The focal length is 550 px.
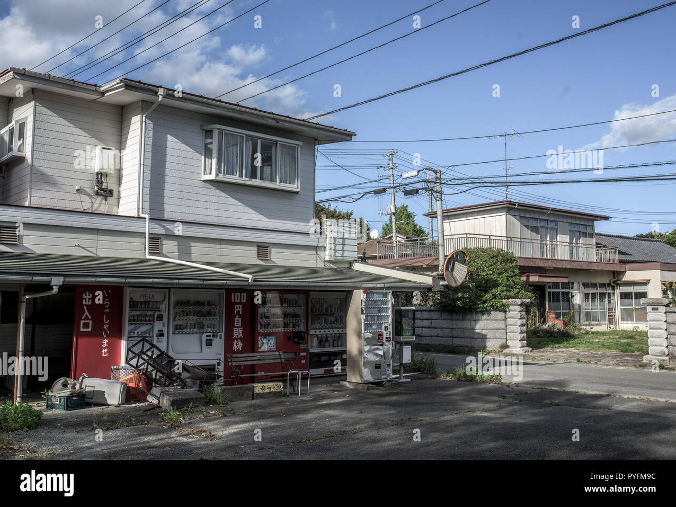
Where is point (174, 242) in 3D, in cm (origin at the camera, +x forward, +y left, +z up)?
(1351, 403, 26)

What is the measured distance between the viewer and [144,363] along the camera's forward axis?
11.9 metres

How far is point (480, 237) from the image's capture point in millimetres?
30516

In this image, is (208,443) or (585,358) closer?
(208,443)

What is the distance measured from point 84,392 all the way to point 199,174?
652 centimetres

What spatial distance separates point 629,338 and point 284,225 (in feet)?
62.5

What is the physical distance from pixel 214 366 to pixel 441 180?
14.8m

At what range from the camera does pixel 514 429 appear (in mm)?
8961

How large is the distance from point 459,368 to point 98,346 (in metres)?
9.39

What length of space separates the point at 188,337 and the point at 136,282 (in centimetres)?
288

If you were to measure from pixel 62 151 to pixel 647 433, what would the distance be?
13.9 metres

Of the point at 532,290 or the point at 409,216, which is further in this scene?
the point at 409,216

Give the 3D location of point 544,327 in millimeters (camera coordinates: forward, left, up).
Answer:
(26969, -10156, -3651)

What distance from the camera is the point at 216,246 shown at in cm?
1422

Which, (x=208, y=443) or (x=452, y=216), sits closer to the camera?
(x=208, y=443)

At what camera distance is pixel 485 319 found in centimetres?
2230

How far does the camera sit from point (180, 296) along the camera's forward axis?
501 inches

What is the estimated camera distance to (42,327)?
1313 centimetres

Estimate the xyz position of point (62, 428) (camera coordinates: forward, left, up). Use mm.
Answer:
(8890, 4466, -2846)

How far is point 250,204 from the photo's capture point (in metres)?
15.8

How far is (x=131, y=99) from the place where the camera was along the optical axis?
14008mm
